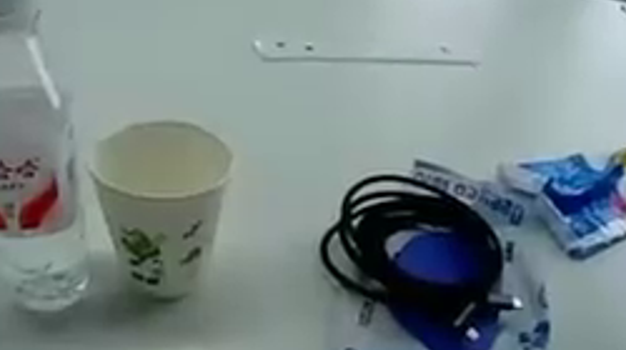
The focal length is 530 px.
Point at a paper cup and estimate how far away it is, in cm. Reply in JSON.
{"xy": [159, 173], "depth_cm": 27.7}
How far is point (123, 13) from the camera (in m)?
0.607
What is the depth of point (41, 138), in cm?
19.7
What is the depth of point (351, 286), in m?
0.302
